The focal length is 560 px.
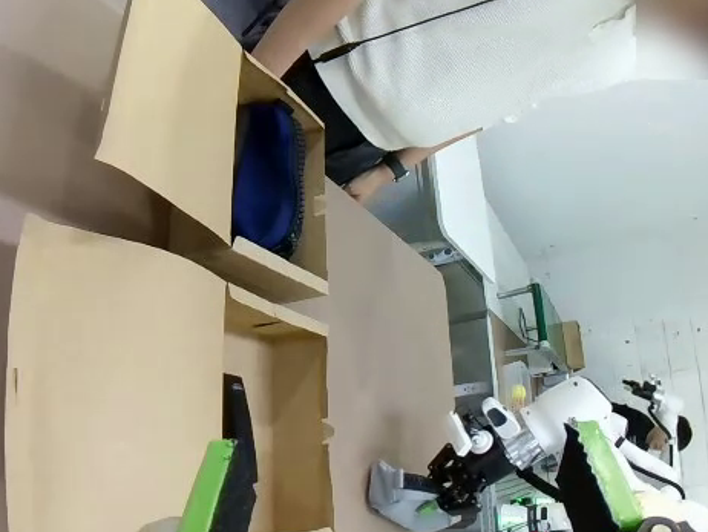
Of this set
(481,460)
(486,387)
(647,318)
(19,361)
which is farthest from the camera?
(647,318)

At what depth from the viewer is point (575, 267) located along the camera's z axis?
397.7 centimetres

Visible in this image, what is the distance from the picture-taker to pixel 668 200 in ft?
10.948

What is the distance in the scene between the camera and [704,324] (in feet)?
11.059

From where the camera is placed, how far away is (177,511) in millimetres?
372

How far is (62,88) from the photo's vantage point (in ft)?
1.502

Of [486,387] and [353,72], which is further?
[486,387]

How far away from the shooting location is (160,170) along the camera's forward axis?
0.410 meters

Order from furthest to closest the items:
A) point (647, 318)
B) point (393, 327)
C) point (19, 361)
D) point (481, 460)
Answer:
point (647, 318) → point (393, 327) → point (481, 460) → point (19, 361)

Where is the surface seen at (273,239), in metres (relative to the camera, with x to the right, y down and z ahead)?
(-0.090, -0.030, 0.617)

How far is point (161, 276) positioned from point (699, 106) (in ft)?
10.177

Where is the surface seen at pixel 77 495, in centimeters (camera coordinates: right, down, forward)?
(-17.8, 14.2, 30.2)

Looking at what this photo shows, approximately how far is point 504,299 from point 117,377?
2.096 metres

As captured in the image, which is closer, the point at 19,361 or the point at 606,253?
the point at 19,361

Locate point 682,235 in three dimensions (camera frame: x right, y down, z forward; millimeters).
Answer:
(2447, -263, 3651)

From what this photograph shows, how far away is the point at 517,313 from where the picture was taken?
2397 mm

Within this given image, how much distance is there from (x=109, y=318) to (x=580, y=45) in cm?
77.4

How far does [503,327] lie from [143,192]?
1.871m

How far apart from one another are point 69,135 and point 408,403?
764 millimetres

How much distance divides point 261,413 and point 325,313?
8.69 inches

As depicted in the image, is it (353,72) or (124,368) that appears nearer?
(124,368)

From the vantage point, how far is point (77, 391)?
329mm

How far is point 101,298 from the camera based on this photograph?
36.6cm
